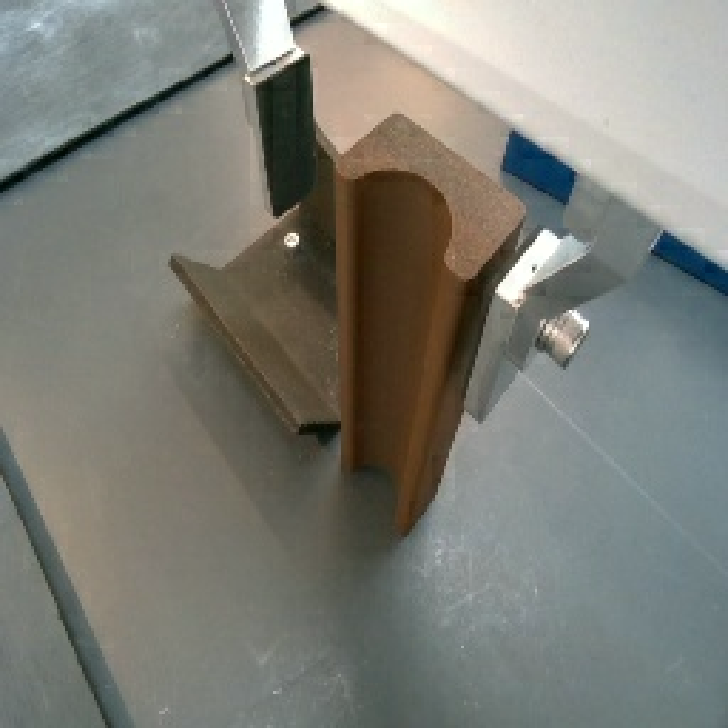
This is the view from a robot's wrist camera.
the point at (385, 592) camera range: 21.9 cm
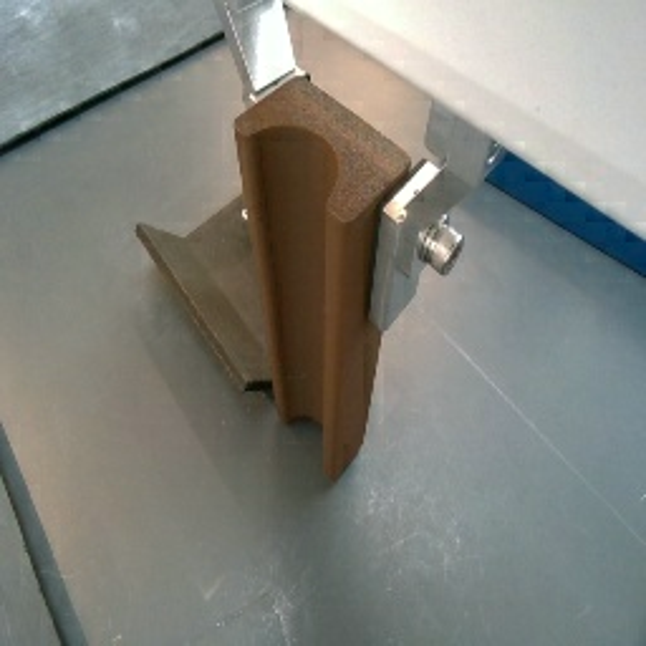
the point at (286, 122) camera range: 11.7 cm
